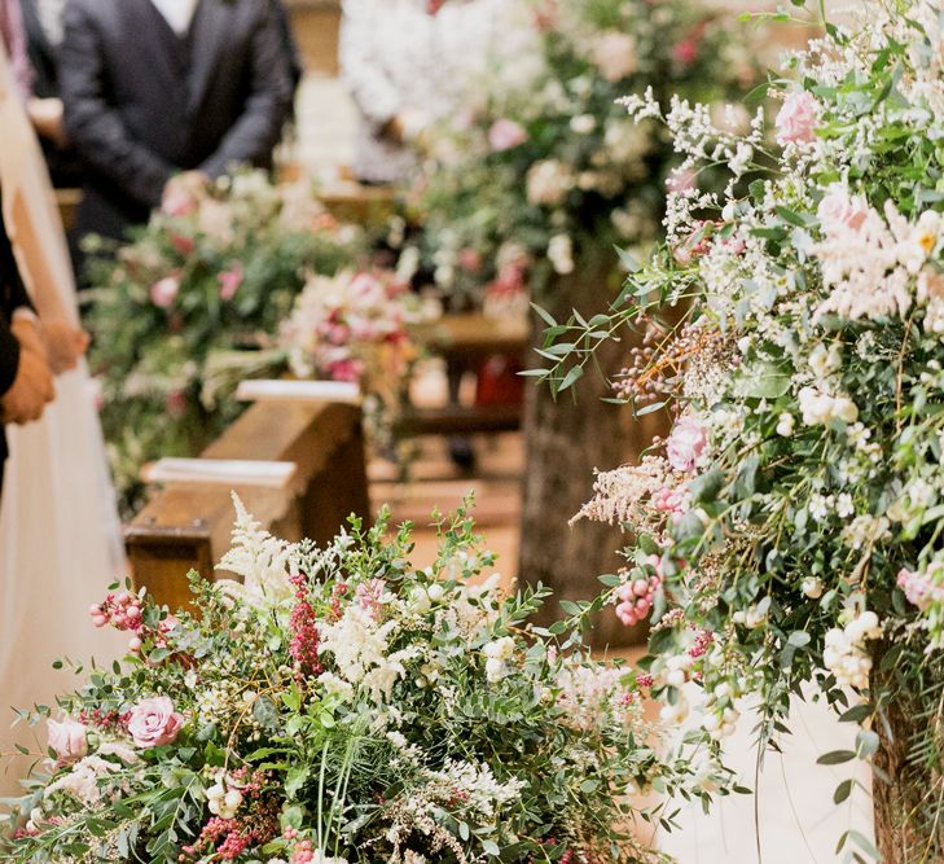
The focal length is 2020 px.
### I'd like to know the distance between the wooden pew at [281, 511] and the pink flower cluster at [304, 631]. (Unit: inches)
Approximately 41.6 in.

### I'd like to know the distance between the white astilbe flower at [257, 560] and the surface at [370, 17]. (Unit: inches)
Approximately 144.2 in.

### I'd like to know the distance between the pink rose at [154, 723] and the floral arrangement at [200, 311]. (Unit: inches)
Approximately 92.0 in.

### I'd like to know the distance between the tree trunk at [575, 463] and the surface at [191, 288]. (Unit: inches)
Approximately 38.3 in.

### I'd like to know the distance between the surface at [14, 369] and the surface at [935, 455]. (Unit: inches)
Approximately 58.4 in.

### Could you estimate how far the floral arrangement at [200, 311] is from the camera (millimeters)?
Depth: 4266 mm.

